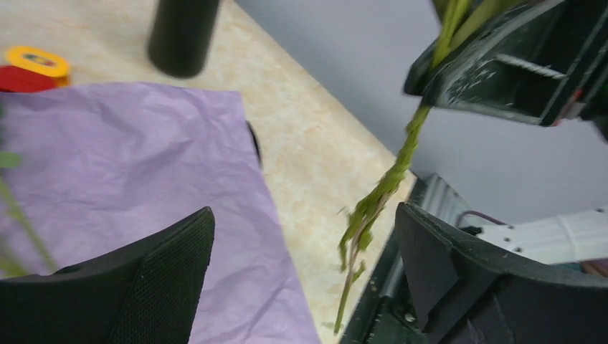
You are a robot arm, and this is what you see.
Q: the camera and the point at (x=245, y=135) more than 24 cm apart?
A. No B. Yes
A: B. Yes
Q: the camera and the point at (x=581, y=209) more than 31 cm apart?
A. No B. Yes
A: B. Yes
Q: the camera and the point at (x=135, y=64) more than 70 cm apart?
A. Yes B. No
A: B. No
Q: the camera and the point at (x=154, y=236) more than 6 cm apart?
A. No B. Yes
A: B. Yes
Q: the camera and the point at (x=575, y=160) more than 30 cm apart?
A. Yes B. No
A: A. Yes
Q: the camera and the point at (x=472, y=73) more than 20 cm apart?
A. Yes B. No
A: B. No
